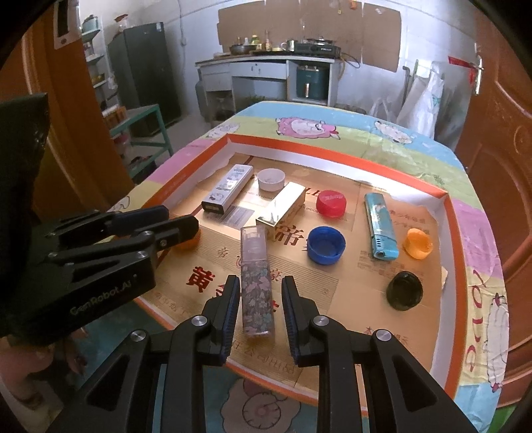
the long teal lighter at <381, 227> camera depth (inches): 6.3
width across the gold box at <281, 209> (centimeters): 2.3
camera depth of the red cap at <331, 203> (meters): 0.185
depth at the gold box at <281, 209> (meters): 0.172
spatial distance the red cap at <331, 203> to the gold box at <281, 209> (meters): 0.051
